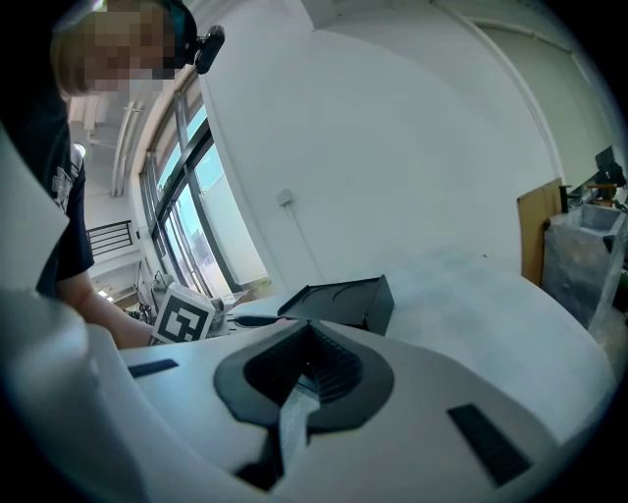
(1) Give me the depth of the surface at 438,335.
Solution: 0.6 ft.
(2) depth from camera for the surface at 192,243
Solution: 5.9 ft.
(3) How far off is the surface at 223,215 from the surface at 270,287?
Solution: 3.1 ft.
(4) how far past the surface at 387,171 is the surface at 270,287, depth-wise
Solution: 2.8 ft.
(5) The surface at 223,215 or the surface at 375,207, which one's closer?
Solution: The surface at 375,207.
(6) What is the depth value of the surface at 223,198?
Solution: 4.6 ft.
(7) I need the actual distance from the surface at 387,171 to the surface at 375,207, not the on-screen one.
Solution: 0.6 ft.
